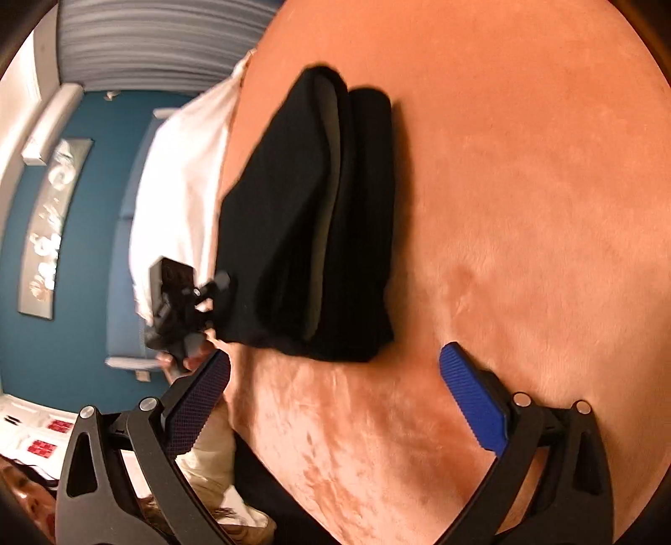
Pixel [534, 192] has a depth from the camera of 0.08 m.
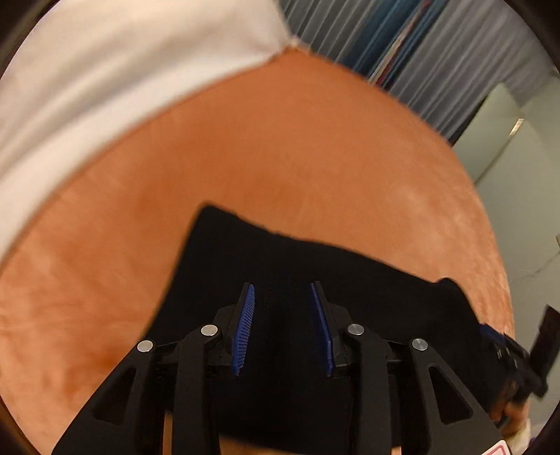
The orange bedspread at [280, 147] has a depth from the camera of 0.32 m.
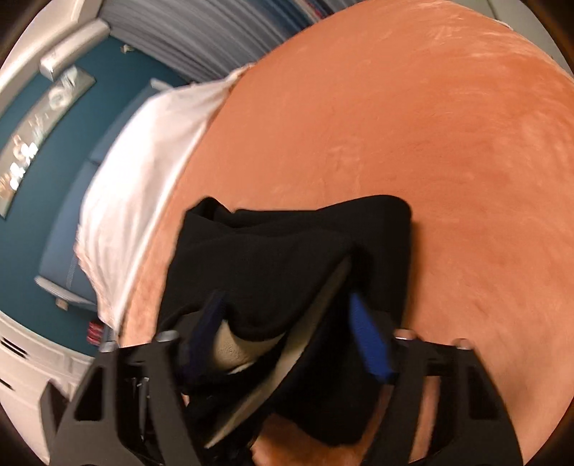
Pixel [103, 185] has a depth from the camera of 0.80 m.
